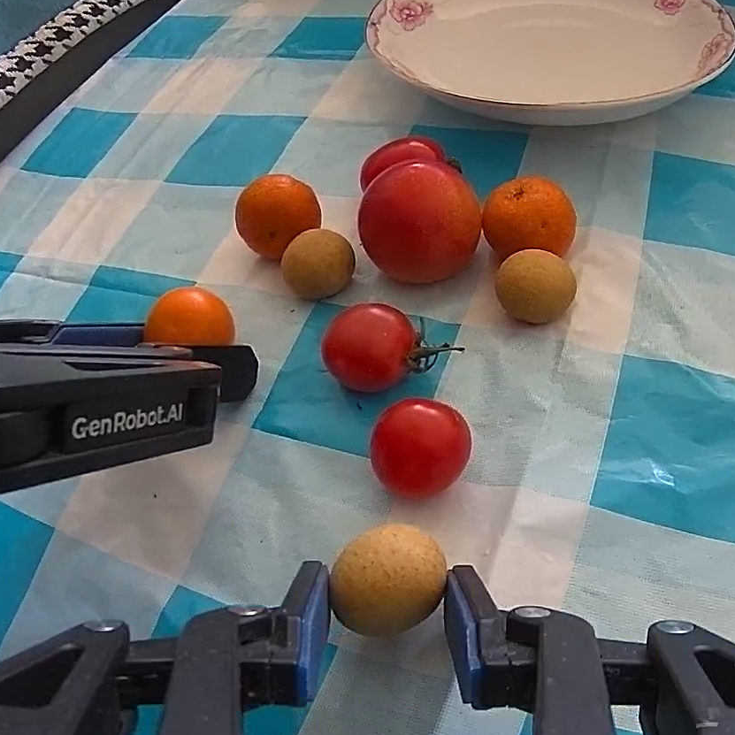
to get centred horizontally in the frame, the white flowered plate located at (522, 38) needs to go left.
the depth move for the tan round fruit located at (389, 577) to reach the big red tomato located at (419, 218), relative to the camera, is farther
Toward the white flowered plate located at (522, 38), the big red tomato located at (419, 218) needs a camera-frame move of 6.1 centimeters right, 13.5 centimeters up and 8.8 centimeters forward.
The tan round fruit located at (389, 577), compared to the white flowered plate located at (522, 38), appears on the left side in the image.
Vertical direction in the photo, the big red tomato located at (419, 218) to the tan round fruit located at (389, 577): down.
